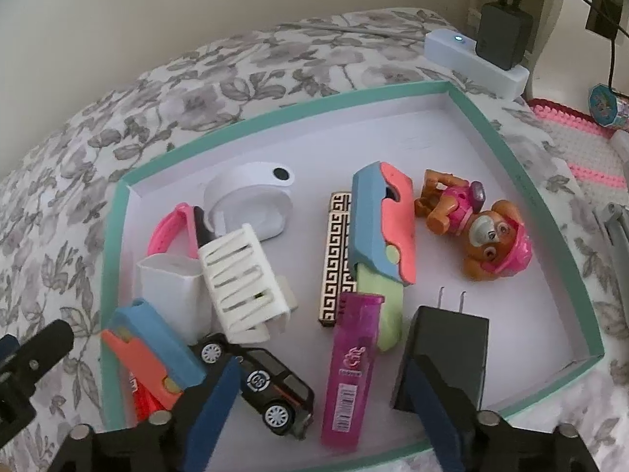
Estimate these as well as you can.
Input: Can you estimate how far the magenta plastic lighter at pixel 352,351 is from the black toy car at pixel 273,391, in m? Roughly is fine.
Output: 0.04
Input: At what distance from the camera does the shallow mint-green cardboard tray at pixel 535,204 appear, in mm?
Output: 151
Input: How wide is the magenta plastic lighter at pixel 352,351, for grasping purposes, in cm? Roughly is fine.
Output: 2
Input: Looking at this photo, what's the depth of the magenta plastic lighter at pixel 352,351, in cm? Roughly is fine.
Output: 13
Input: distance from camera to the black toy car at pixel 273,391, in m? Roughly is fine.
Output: 0.13
